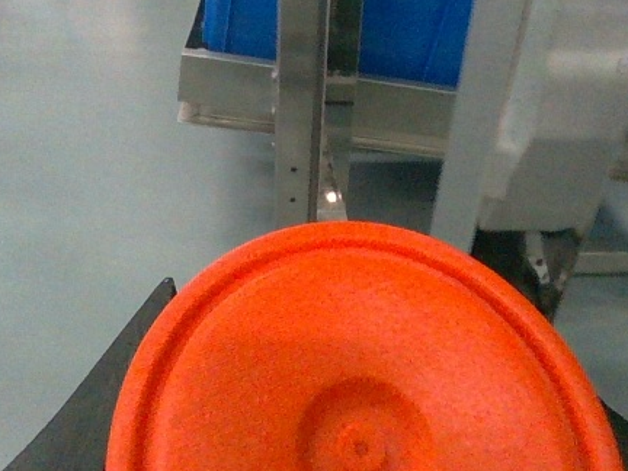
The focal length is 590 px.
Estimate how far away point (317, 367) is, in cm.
6.4
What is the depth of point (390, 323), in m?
0.065
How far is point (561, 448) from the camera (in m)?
0.061
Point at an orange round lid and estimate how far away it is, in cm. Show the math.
Location: (346, 364)
Edges: (131, 365), (577, 365)
Size in pixels = 577 - 131 = 446 px
Real size ~ 5.0 cm
Distance = focal length * real size / size in pixels = 590 * 5.0 / 446 = 6.6 cm
